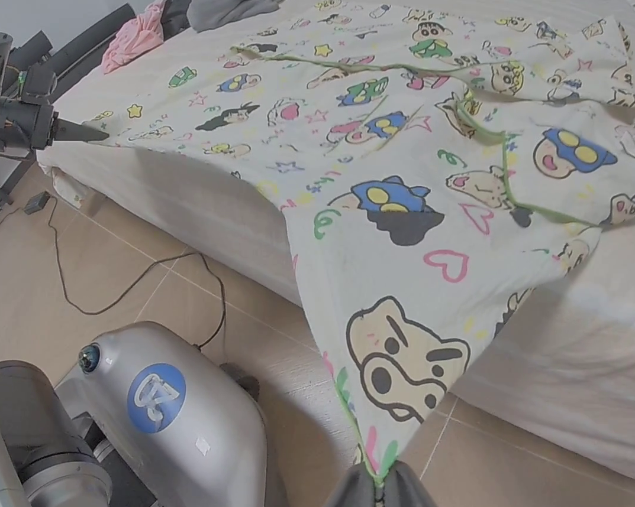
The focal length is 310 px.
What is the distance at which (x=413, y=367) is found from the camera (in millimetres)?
88

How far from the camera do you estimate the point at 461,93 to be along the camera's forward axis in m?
0.241

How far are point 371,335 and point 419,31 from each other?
43.9cm

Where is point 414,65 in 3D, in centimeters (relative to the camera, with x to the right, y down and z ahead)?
(8.9, -19.2, 27.9)

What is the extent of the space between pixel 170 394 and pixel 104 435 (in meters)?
0.200

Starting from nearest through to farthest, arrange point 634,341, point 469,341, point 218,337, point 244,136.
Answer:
point 469,341 → point 634,341 → point 244,136 → point 218,337

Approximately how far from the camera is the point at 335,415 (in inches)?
20.42

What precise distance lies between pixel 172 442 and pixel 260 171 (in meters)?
0.334

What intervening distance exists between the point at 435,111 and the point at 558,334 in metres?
0.190

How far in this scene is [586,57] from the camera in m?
0.236

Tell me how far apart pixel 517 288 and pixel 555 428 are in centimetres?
28.6

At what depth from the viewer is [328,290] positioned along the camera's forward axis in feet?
0.390

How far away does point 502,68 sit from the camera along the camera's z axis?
9.48 inches

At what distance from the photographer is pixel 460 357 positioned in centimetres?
9.0

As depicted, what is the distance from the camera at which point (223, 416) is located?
0.346 m

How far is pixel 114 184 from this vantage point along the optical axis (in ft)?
1.813

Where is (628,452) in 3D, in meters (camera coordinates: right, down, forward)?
(0.334, 0.205, 0.179)

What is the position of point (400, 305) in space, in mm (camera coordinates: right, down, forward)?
(30, 18, 106)

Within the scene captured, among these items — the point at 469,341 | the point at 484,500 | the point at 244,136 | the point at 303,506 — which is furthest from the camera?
the point at 303,506

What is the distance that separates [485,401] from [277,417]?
403 mm

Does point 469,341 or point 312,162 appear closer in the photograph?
point 469,341

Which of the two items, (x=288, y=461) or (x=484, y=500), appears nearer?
(x=484, y=500)
